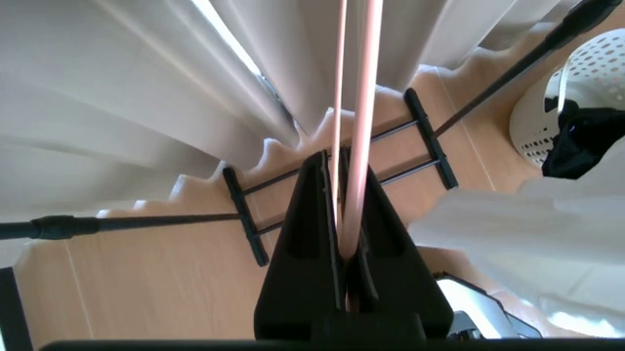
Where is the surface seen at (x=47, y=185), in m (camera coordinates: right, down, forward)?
(-0.600, 0.020, 0.720)

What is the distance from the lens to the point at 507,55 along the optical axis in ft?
3.630

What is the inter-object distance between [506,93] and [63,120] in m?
1.269

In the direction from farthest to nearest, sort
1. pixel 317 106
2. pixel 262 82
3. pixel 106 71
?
pixel 317 106 → pixel 262 82 → pixel 106 71

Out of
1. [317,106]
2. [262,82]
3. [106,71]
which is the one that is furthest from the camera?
[317,106]

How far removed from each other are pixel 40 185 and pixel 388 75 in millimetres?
964

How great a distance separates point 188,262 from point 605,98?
155.9 centimetres

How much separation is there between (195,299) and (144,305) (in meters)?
0.218

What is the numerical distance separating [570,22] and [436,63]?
0.751 meters

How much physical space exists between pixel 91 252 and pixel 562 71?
1700 mm

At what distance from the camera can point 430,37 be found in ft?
2.359

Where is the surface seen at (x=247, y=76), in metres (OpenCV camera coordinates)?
(-0.120, -0.202, 0.630)

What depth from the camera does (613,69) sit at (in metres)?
0.928

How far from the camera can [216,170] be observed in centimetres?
122.0

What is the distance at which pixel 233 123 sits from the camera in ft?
2.976

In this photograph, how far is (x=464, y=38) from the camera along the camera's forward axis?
0.885 metres

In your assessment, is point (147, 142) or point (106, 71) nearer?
point (106, 71)

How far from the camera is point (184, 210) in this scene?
4.067 feet

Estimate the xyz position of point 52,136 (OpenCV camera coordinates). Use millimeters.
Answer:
(-430, -68, 527)

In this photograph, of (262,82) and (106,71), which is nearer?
(106,71)

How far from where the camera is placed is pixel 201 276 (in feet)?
3.980

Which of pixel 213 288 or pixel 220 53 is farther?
pixel 213 288

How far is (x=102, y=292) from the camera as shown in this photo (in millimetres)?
1263
